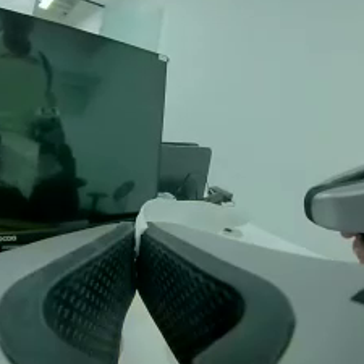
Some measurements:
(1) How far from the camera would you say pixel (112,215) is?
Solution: About 464 mm.
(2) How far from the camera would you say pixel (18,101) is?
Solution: About 289 mm.
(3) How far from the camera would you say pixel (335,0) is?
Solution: About 1139 mm.
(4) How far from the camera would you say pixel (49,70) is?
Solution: About 309 mm.
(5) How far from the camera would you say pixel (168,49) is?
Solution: About 2090 mm.
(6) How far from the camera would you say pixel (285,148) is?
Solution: About 1537 mm.
